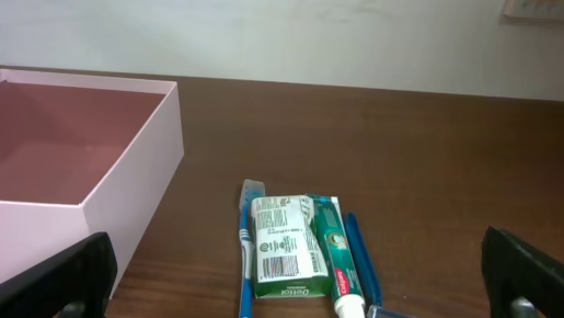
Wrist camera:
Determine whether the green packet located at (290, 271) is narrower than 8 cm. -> yes
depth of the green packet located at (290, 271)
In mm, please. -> 253 mm
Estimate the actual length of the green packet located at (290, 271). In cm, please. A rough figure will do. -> 8 cm
